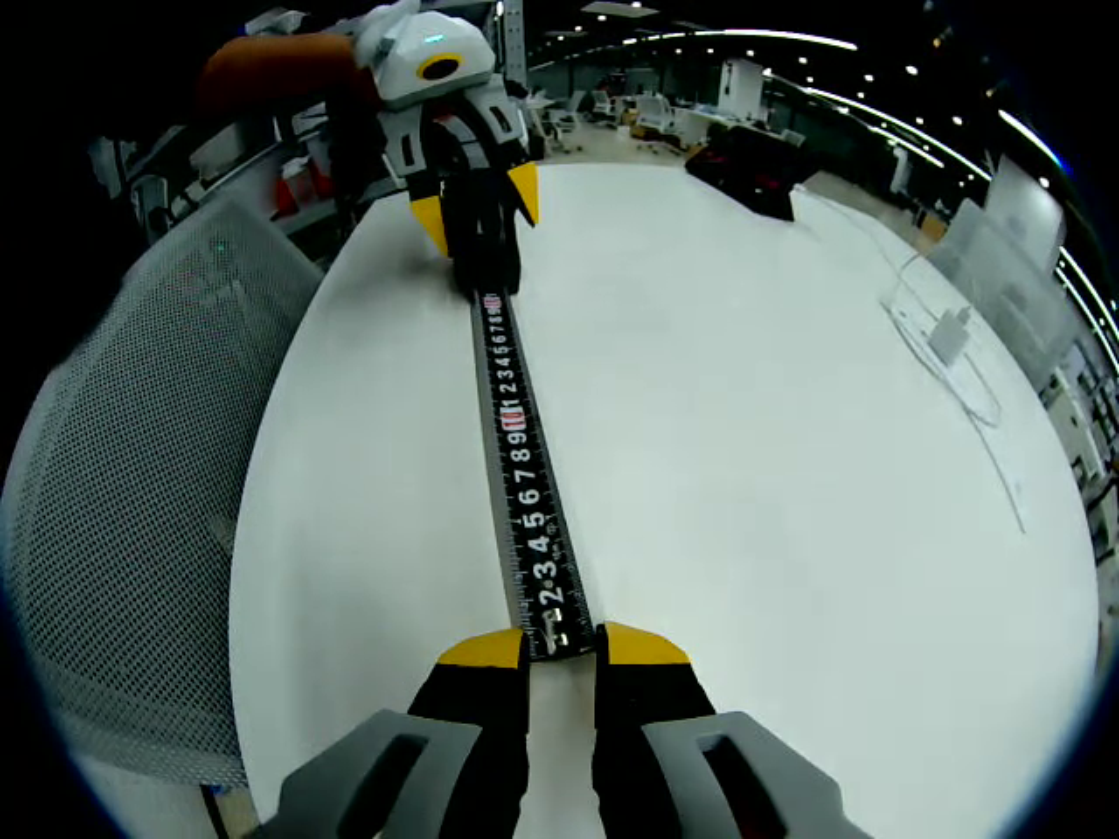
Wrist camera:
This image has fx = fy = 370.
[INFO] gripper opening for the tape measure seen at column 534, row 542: 26 millimeters
